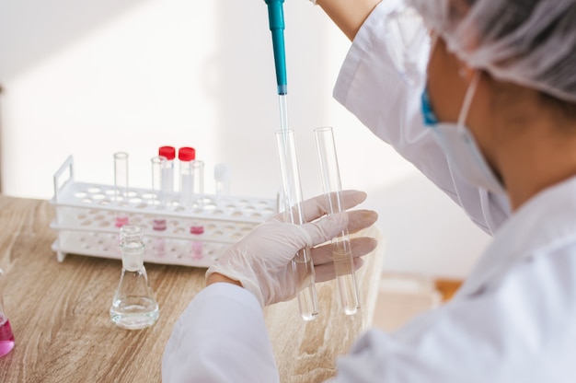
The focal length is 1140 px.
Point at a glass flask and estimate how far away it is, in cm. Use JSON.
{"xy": [133, 284], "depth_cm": 112.7}
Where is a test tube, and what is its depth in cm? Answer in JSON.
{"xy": [298, 219], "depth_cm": 109.8}
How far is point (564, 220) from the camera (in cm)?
79.1
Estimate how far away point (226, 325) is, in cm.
98.5
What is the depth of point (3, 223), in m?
1.324
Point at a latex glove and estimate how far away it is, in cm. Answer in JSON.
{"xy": [287, 240], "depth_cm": 106.1}
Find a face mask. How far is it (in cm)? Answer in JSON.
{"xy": [462, 145], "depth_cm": 85.4}
